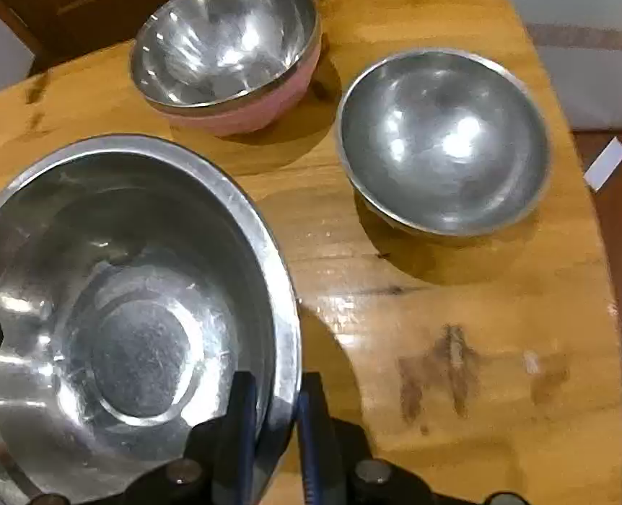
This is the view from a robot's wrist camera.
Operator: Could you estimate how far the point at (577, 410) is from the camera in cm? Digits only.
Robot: 20.1
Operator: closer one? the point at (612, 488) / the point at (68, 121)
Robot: point at (612, 488)
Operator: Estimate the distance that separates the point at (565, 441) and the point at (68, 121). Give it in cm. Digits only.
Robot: 42.8
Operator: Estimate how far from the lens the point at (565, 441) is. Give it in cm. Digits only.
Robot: 19.7
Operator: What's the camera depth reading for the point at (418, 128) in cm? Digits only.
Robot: 22.9
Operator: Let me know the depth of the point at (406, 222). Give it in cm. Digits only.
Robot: 19.1
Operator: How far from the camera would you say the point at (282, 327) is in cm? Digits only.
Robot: 11.1
